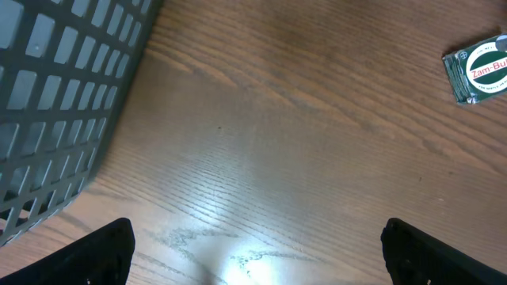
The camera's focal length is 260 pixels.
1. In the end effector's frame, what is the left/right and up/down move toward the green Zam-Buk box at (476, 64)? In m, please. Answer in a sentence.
The in-plane displacement from the gripper axis to the green Zam-Buk box at (476, 64) amounts to 0.248 metres right and 0.026 metres up.
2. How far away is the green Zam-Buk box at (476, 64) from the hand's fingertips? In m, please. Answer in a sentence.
The Euclidean distance from the gripper fingertips to the green Zam-Buk box at (476, 64) is 0.336 metres.
